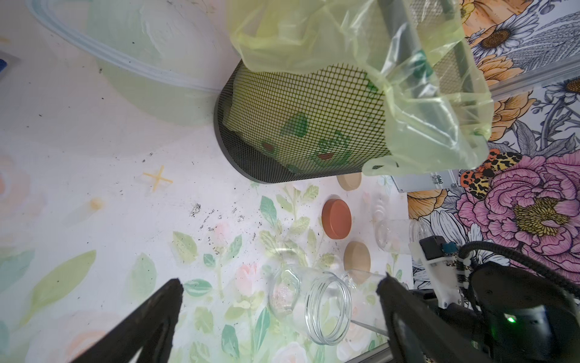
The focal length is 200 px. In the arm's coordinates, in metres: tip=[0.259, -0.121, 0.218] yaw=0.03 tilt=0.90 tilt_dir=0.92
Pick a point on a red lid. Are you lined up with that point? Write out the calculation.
Red lid: pixel (337, 220)
Spot straight below the gripper: (180, 244)
Error right in the picture: about 0.302 m
Error up in the picture: about 0.025 m
Picture right, in the arm's axes = (cos(yaw), sin(yaw)) = (cos(0.03), sin(0.03)) = (1.000, 0.030)
Picture up, in the arm's axes = (-sin(yaw), cos(yaw)) = (-0.030, 1.000)
Move = error right * picture right + error up * picture up = 0.302 * (1.000, 0.030) + 0.025 * (-0.030, 1.000) = (0.301, 0.034) m
Goal = tip + move = (0.259, -0.121) + (0.301, 0.034) = (0.560, -0.087) m
Distance to move = sqrt(0.301^2 + 0.034^2) = 0.303 m
Lined up (within 0.02 m)? 0.303 >= 0.02, so no
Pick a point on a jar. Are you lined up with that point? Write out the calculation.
Jar: pixel (309, 296)
Spot straight below the gripper: (180, 244)
Error right in the picture: about 0.151 m
Error up in the picture: about -0.070 m
Picture right, in the arm's axes = (cos(yaw), sin(yaw)) = (cos(0.03), sin(0.03)) = (1.000, 0.030)
Picture up, in the arm's axes = (-sin(yaw), cos(yaw)) = (-0.030, 1.000)
Move = error right * picture right + error up * picture up = 0.151 * (1.000, 0.030) + (-0.070) * (-0.030, 1.000) = (0.153, -0.065) m
Goal = tip + move = (0.259, -0.121) + (0.153, -0.065) = (0.412, -0.186) m
Distance to move = sqrt(0.153^2 + (-0.065)^2) = 0.166 m
Lined up (within 0.02 m)? 0.166 >= 0.02, so no
